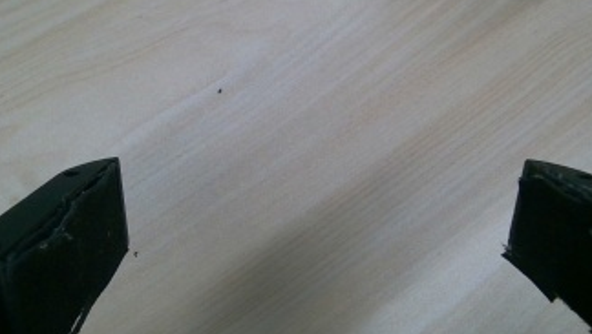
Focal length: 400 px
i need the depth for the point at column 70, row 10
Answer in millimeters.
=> 168
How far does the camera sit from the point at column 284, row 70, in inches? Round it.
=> 7
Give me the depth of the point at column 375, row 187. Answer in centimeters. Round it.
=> 16
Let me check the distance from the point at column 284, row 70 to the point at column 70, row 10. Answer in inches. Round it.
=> 4
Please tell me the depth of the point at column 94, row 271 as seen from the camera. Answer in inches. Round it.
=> 3
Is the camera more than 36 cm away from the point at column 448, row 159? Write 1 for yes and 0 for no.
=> 0
